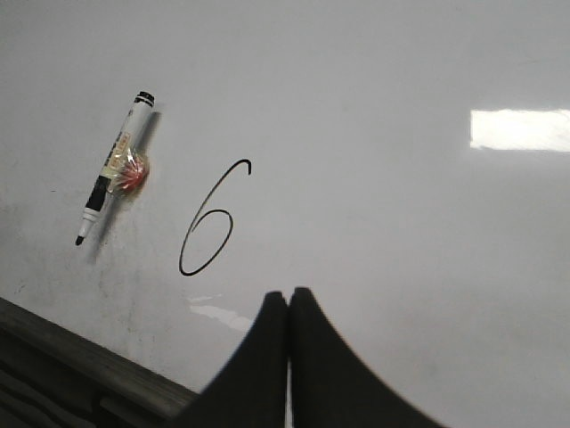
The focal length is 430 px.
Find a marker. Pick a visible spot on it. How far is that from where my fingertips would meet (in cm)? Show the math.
Where the fingertips would meet: at (291, 323), depth ≈ 11.7 cm
Marker: at (139, 113), depth ≈ 37.8 cm
Forward = object depth - fingertip depth = 37.8 - 11.7 = 26.1 cm
Right of the fingertips ≈ -12.9 cm
Down from the fingertips ≈ -11.0 cm
Distance = √(forward² + right² + down²) = √(26.1² + (-12.9)² + (-11.0)²) = 31.1 cm
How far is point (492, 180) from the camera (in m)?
0.240
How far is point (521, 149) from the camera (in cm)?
23.8
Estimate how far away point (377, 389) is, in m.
0.071
